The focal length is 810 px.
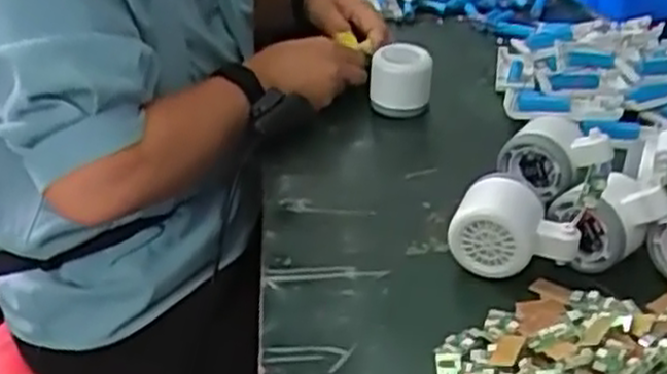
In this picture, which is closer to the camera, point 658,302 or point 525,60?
point 658,302

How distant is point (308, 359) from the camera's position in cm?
49.2

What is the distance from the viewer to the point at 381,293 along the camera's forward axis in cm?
55.0

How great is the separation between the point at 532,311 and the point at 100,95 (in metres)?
0.350

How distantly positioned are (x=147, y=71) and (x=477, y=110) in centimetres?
34.3

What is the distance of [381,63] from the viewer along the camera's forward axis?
80.5cm

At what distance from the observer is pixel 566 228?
55.6 cm

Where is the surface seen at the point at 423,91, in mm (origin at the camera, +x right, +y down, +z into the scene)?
(89, -94, 803)

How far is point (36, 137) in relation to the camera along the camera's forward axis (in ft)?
2.032

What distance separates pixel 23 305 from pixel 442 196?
0.421m

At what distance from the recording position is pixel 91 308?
2.542ft

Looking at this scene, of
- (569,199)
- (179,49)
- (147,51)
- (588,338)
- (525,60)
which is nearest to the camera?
(588,338)

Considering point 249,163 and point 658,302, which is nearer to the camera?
point 658,302

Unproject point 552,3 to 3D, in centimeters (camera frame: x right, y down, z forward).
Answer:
(32.0, -26.8, 118.2)

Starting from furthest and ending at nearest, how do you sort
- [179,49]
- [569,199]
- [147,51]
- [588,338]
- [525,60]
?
1. [525,60]
2. [179,49]
3. [147,51]
4. [569,199]
5. [588,338]

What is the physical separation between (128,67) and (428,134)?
293 mm

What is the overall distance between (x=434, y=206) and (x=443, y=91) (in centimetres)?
22.4

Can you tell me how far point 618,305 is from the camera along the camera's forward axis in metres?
0.520

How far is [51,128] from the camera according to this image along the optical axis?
62.1cm

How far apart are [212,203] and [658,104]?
18.11 inches

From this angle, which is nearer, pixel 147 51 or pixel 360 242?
pixel 360 242

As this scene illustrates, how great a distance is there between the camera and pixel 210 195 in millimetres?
819

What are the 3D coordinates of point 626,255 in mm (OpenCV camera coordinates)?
(206, 48, 566)
